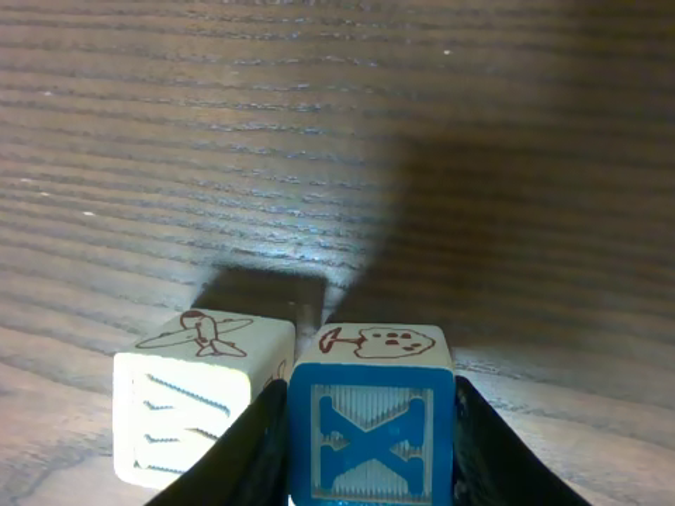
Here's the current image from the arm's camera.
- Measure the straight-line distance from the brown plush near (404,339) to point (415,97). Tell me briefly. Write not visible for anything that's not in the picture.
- not visible
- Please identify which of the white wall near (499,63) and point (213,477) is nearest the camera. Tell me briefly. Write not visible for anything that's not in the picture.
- not visible
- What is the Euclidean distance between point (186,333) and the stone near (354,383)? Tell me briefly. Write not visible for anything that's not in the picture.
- not visible
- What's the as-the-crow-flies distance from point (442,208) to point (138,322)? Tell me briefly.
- Straight line: 8.7 cm.
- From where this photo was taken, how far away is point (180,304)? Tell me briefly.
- The camera is 12.3 cm from point (180,304).
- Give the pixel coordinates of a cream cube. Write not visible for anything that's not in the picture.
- (197,408)
